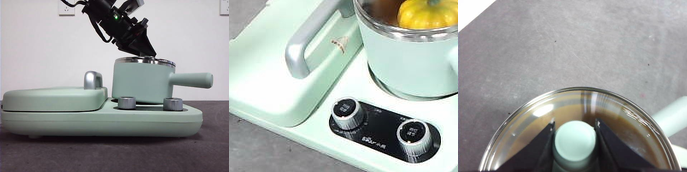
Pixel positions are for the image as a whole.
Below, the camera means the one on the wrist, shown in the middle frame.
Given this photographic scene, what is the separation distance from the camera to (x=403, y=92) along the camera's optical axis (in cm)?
42.2

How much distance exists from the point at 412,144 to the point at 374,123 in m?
0.062

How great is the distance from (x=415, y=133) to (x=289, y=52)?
0.170 m

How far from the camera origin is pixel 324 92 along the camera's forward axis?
18.46 inches

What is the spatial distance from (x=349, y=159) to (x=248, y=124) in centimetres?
20.6

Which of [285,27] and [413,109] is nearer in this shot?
[413,109]

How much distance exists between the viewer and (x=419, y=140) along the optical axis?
371 millimetres

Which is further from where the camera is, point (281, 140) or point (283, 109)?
point (281, 140)

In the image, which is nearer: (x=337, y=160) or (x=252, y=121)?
(x=337, y=160)

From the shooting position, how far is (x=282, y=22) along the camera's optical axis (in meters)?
0.538

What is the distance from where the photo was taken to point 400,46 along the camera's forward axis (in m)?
0.366

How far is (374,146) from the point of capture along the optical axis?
0.402m

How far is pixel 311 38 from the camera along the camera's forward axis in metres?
0.452

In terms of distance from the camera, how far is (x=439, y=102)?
1.356 ft

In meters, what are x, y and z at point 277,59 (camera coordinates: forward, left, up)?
(0.490, 0.082, 0.033)

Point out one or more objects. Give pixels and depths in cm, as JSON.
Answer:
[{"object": "pumpkin", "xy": [432, 8], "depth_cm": 42.4}]

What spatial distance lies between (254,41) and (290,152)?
6.16 inches

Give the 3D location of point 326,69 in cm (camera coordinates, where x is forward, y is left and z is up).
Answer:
(46.7, 2.0, 1.9)
